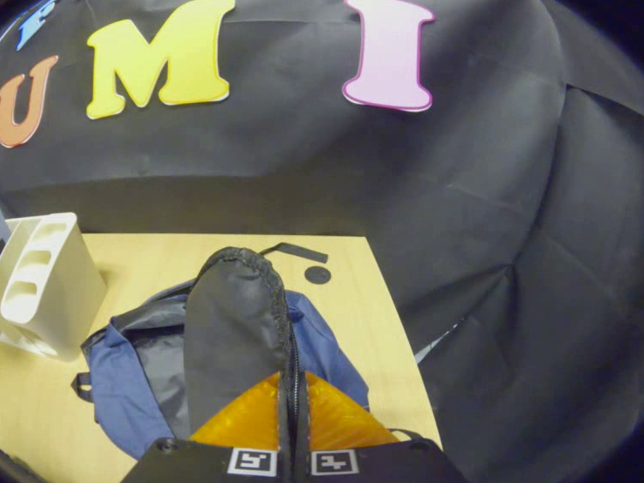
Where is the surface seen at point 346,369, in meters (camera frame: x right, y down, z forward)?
(0.044, 0.222, 0.398)

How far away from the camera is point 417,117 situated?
484mm

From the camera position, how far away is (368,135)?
519 mm

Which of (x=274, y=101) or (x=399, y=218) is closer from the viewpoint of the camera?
(x=274, y=101)

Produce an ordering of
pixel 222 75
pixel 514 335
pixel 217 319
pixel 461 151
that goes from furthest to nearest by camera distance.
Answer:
pixel 514 335 → pixel 461 151 → pixel 222 75 → pixel 217 319

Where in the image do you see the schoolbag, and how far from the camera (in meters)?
(227, 346), 0.161 meters

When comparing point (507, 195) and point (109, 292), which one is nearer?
point (109, 292)

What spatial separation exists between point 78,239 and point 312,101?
0.522 metres

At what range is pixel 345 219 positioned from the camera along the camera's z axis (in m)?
0.676

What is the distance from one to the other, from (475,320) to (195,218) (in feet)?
2.774

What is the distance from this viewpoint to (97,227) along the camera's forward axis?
2.017 ft

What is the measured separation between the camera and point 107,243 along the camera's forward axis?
607 millimetres

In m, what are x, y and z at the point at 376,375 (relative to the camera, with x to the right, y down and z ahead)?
(0.099, 0.249, 0.420)

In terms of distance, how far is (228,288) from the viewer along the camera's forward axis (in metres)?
0.179

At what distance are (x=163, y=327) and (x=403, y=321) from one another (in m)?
0.700

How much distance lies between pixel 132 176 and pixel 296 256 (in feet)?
1.462

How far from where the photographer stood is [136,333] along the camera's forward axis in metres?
0.373

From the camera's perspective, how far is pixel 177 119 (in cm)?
48.0
